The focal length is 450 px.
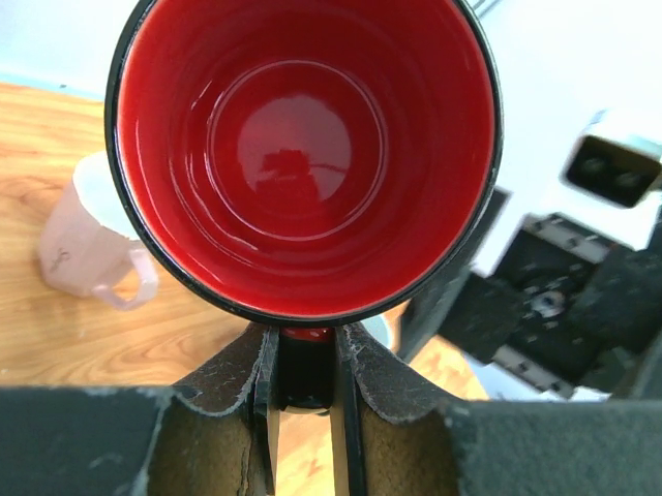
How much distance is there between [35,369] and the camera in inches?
12.72

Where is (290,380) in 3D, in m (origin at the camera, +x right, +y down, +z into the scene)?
(-0.011, 0.035, 0.119)

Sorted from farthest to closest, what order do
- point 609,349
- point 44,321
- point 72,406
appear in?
point 44,321
point 609,349
point 72,406

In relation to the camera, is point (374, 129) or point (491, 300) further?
point (491, 300)

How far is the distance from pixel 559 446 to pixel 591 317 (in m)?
0.25

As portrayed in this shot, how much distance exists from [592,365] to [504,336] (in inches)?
1.92

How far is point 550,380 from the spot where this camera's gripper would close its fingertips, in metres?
0.19

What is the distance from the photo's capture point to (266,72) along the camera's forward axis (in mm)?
134

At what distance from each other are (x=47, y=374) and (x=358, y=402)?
344 mm

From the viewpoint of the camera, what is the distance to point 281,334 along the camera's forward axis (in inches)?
4.57

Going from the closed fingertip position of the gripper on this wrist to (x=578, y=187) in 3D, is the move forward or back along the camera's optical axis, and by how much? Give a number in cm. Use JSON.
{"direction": "forward", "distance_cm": 11.0}

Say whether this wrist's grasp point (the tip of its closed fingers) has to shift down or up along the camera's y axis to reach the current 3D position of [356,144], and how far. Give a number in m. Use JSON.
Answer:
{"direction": "up", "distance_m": 0.052}

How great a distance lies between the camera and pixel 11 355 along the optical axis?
0.32 m

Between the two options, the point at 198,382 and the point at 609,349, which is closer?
the point at 198,382

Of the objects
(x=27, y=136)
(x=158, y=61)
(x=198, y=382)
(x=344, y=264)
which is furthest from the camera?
(x=27, y=136)

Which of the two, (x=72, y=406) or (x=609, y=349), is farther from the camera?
(x=609, y=349)

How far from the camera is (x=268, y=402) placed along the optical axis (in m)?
0.09

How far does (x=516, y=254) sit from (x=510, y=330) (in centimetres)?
4.4

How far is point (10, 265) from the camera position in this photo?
0.35 meters

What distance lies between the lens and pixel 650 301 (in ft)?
0.79

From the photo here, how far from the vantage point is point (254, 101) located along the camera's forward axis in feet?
0.45

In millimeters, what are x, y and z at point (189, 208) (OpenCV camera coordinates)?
(-40, -11, 125)

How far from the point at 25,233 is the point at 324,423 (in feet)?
1.19

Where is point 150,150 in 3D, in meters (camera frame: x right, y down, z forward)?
(-0.045, -0.024, 0.110)

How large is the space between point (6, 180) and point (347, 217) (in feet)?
1.29

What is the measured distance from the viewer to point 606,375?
250 millimetres

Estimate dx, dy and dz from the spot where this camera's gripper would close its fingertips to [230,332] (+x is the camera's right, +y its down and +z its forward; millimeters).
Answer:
(-103, 74, 338)
